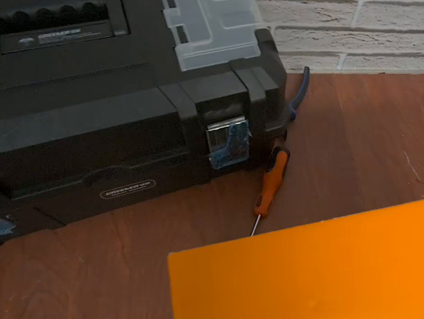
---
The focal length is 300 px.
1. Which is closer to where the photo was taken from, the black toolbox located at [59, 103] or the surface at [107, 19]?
The black toolbox located at [59, 103].
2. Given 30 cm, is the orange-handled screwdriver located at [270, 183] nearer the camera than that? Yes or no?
No.
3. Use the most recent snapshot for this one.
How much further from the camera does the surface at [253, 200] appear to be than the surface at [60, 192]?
8.8 cm.
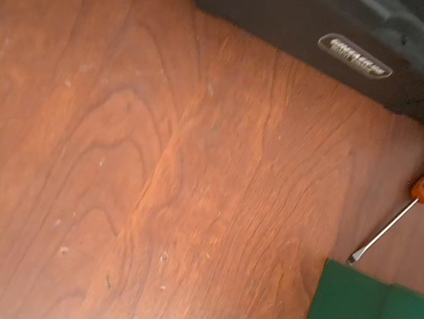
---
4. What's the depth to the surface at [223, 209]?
23.5 cm.
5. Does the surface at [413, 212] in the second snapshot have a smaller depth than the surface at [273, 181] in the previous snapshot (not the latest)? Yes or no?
Yes.
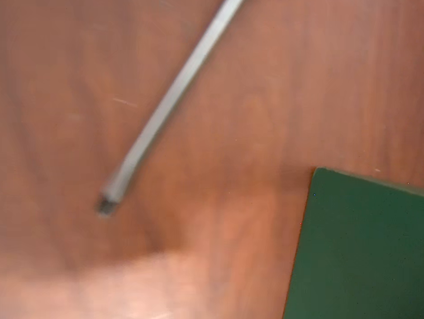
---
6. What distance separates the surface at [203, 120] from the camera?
12.5 cm.
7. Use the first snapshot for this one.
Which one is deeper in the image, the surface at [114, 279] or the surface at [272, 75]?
The surface at [114, 279].
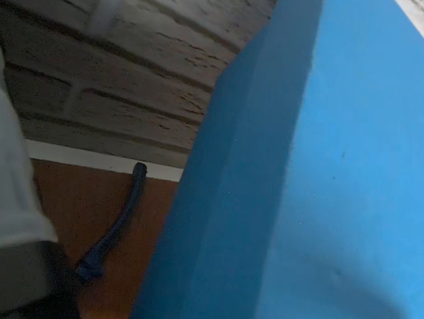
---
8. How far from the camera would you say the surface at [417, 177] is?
10.3 cm.
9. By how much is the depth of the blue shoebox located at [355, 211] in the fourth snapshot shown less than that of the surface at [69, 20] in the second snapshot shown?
12.8 cm.
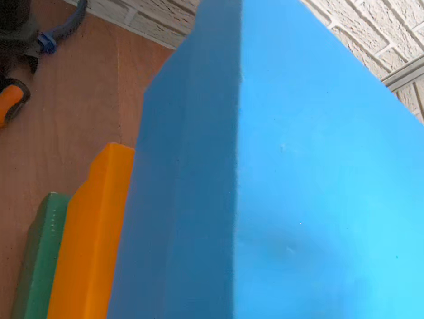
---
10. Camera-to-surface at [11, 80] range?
41.3 cm.
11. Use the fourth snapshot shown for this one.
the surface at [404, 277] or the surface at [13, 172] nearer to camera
The surface at [404, 277].
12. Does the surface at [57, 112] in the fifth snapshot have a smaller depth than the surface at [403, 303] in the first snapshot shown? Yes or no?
No.
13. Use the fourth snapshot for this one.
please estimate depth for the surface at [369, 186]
8.9 cm.
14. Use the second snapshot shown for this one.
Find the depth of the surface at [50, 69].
21.1 cm.
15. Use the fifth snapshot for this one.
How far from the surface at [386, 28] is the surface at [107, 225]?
66.8 cm.
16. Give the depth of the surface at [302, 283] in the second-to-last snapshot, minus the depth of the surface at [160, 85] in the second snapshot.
-15.3 cm.
